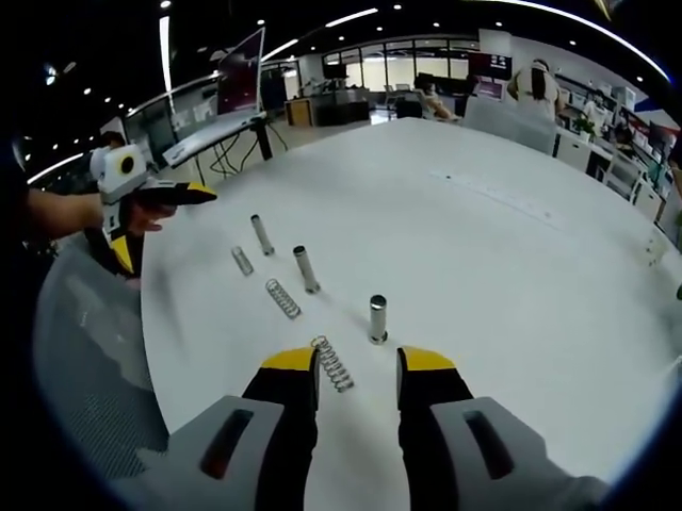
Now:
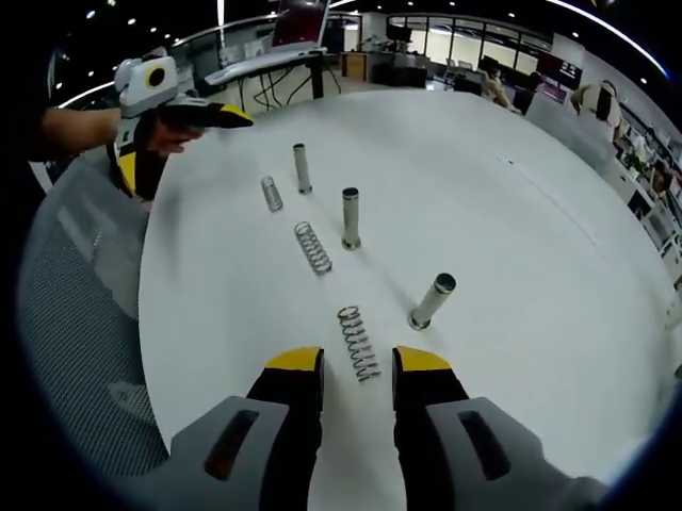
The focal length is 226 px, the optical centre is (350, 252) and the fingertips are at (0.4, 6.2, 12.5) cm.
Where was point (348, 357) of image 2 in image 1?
[326, 375]
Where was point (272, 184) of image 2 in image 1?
[241, 252]
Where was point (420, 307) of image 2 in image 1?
[371, 326]
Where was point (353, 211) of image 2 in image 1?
[305, 264]
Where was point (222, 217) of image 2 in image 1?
[206, 287]
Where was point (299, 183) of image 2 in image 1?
[263, 247]
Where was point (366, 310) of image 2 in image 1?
[333, 338]
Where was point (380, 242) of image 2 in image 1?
[336, 282]
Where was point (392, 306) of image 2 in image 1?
[355, 330]
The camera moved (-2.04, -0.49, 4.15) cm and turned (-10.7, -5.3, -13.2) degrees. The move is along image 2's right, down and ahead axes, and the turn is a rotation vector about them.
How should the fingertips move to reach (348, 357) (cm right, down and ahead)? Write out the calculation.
In image 1: (326, 375)
Lens distortion: too large to triangulate
Depth by eye ≈ 13.1 cm
Right of the camera ≈ -0.1 cm
Down from the camera ≈ 6.6 cm
From the fingertips = (right, down, depth) - fingertips = (-0.1, 6.6, 13.1) - (0.4, 6.2, 12.5) = (-0.5, 0.4, 0.6) cm
Would the fingertips close on that exact spot? maybe
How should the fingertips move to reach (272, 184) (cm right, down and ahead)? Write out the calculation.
In image 1: (241, 252)
Lens distortion: small
Corrected for the turn = (241, 252) rotated by (10.7, 5.3, 13.2) degrees = (271, 188)
Disparity in y = 188 - 184 = 4 px, too small to triangulate
Depth by eye ≈ 23.6 cm
Right of the camera ≈ -8.8 cm
Down from the camera ≈ -7.6 cm
From the fingertips = (right, down, depth) - fingertips = (-8.8, -7.6, 23.6) - (0.4, 6.2, 12.5) = (-9.2, -13.8, 11.1) cm
Would the fingertips close on that exact spot? no
